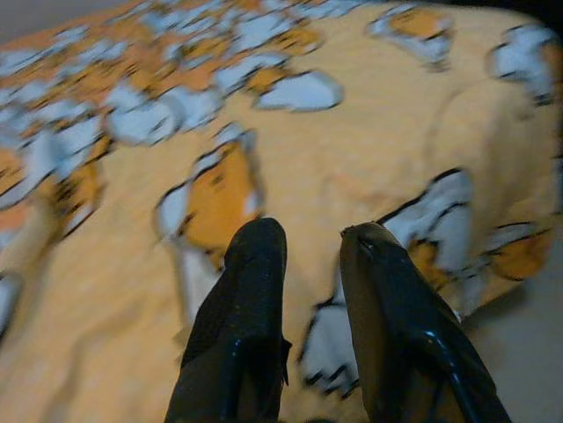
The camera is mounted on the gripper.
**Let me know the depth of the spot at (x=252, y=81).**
Roughly 558mm from the viewpoint.

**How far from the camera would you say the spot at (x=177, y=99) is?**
It's 552mm away.

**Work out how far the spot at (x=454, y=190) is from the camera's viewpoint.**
Around 402mm.

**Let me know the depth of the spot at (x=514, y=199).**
The depth is 484mm.

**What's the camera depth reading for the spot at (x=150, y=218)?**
I'd estimate 374mm.

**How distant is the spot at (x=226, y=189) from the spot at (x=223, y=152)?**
Looks like 53mm.

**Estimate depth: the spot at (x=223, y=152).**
About 408mm.

